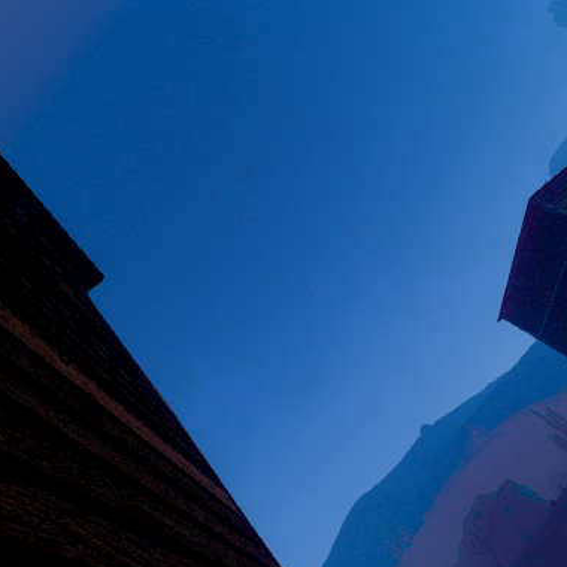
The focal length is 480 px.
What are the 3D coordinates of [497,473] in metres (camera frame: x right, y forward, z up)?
(28.97, 68.69, -24.77)

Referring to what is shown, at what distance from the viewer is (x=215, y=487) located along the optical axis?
3.26m

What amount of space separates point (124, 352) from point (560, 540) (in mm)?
41955

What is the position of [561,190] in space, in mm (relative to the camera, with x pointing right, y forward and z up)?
(12529, 21161, 4425)

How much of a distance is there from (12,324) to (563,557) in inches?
1710

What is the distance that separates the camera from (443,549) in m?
68.8

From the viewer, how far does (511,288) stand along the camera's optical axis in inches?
984

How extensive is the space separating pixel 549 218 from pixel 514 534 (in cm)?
3661

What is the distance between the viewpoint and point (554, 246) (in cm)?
2147

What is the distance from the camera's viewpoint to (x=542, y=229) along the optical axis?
70.2 ft

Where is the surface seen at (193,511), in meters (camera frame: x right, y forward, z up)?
(-0.38, 2.13, -0.92)

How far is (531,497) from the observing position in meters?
47.9

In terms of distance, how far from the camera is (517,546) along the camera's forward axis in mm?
45864

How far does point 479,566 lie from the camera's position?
49445mm

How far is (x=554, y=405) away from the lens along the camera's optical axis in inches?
2872

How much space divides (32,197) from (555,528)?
1721 inches
